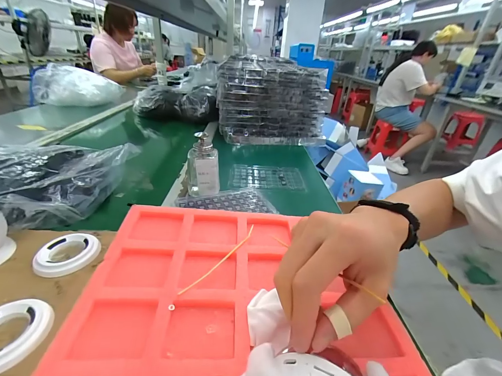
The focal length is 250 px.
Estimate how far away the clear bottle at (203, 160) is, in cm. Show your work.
Edge pixels: (201, 131), (204, 196)
Real size ≈ 12.5 cm
Size in pixels = √((204 - 201)² + (196 - 131)²) = 65 px
Depth = focal length × real size / size in pixels = 250 × 12.5 / 65 = 48.1 cm
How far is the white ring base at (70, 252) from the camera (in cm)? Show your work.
Edge pixels: (32, 269), (99, 241)
Real size ≈ 9.5 cm
Size in pixels = √((99 - 32)² + (269 - 241)²) = 73 px
Depth = focal length × real size / size in pixels = 250 × 9.5 / 73 = 32.5 cm
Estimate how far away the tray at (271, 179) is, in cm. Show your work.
Edge pixels: (229, 177), (303, 179)
Real size ≈ 17.5 cm
Size in pixels = √((303 - 229)² + (179 - 177)²) = 74 px
Depth = focal length × real size / size in pixels = 250 × 17.5 / 74 = 59.1 cm
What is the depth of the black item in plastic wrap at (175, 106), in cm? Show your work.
Edge pixels: (133, 106), (216, 107)
Real size ≈ 34.8 cm
Size in pixels = √((216 - 133)² + (107 - 106)²) = 83 px
Depth = focal length × real size / size in pixels = 250 × 34.8 / 83 = 104.8 cm
